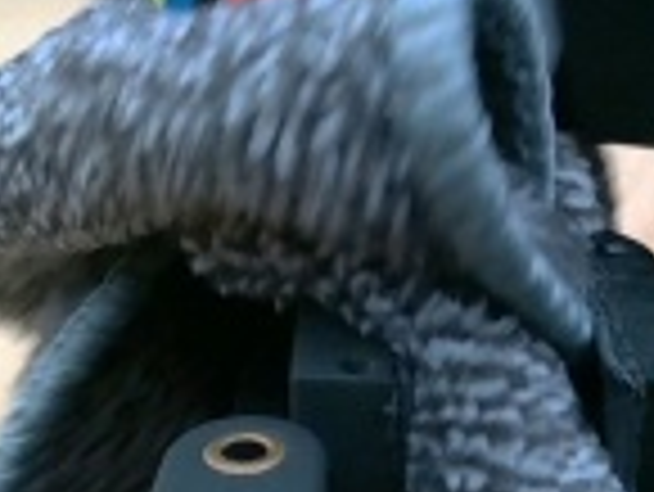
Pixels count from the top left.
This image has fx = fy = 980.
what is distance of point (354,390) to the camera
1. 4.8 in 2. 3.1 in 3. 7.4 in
2. 3.1 in
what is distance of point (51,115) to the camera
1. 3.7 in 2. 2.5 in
1. 3.7 in
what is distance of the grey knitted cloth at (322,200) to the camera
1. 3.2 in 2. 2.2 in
1. 3.2 in
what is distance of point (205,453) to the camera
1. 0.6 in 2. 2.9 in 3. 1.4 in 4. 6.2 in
2. 2.9 in
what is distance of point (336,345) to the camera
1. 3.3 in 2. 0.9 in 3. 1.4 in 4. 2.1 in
1. 3.3 in
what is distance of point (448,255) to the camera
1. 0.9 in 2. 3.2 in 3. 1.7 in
2. 3.2 in
